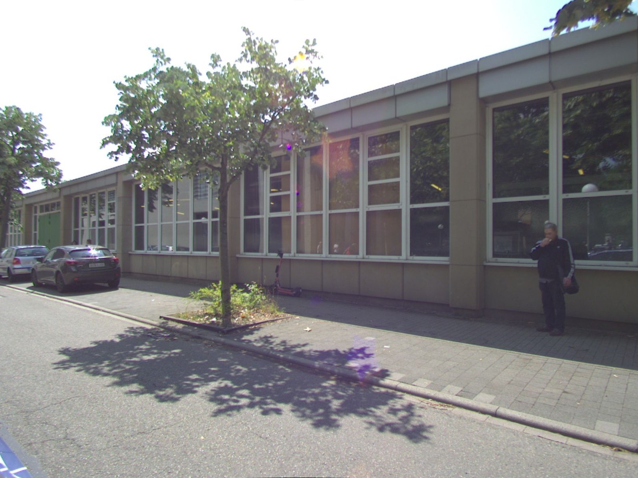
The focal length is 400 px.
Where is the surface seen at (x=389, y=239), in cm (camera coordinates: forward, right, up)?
(962, 169, -1)

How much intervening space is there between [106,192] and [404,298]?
16845 mm

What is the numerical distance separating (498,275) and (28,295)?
13.9 meters

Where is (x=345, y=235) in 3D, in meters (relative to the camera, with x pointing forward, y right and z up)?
(10.36, 0.69, 0.09)

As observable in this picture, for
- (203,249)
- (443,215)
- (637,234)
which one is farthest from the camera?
(203,249)

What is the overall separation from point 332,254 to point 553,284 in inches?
211

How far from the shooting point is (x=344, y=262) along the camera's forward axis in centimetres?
995

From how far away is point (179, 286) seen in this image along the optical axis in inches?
559

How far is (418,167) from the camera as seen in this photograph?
32.9 ft

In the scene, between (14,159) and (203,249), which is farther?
(14,159)

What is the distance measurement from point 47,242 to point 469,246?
2689 cm

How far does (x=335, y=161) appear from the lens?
1066 centimetres

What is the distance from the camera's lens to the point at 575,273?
6268 mm

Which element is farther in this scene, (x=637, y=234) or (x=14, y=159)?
(x=14, y=159)

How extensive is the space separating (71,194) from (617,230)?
23569 millimetres

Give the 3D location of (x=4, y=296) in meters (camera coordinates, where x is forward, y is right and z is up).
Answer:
(12.11, -9.90, -1.77)

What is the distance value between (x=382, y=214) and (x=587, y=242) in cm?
412

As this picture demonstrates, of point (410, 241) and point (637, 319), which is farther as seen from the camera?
point (410, 241)

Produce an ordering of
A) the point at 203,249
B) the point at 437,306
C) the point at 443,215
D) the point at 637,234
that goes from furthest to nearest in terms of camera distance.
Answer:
the point at 203,249 → the point at 443,215 → the point at 437,306 → the point at 637,234

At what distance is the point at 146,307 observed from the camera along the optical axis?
985cm

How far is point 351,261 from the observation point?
10.00 metres

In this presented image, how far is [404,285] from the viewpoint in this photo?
9019mm

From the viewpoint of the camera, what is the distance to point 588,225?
23.9 ft
